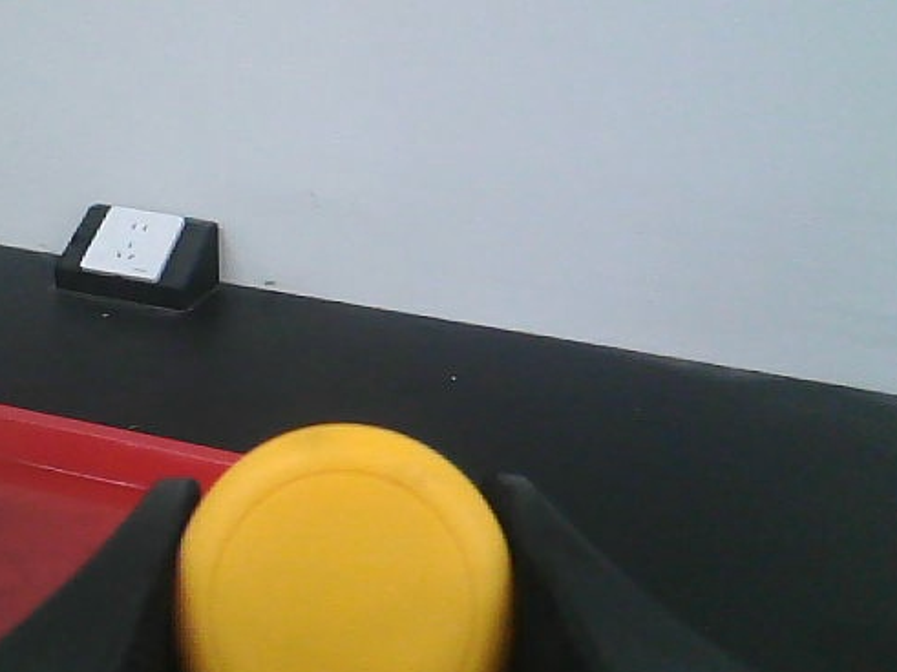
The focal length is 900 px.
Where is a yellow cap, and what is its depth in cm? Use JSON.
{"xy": [346, 572], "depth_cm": 9.3}
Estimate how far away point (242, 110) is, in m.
0.909
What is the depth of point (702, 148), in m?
0.799
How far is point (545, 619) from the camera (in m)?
0.091
